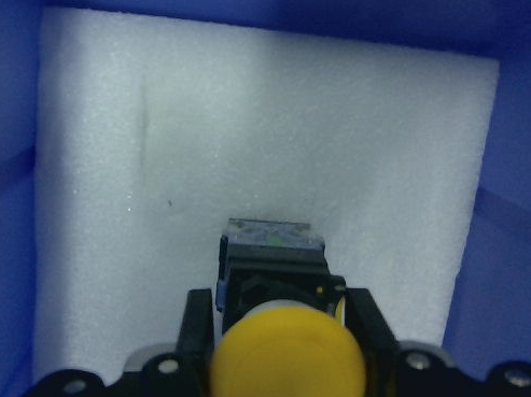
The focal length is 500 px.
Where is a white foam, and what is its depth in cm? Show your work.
Location: (246, 138)
Edges: (37, 193), (472, 212)
Size in pixels = sqrt((472 - 37)^2 + (212 - 193)^2) = 435 px
Physical size: about 18.8 cm
Distance from the camera = focal length * physical size / size in pixels = 500 * 18.8 / 435 = 21.6 cm
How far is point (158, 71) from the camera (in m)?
0.204
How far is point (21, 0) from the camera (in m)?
0.178
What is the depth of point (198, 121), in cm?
20.9
